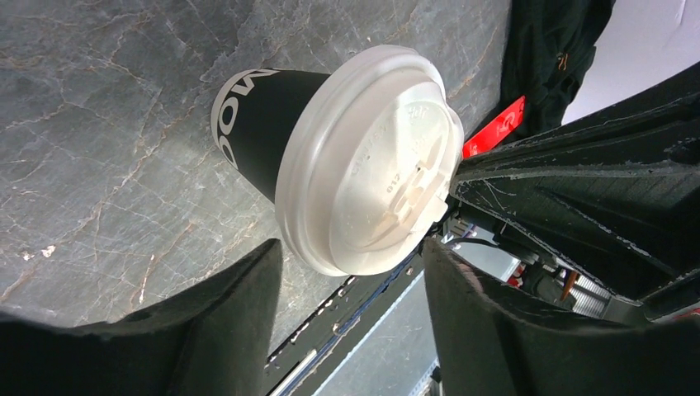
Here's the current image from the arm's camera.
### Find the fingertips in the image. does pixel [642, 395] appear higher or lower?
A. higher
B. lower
B

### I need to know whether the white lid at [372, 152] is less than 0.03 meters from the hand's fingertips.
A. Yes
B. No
B

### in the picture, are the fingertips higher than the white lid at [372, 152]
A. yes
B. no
B

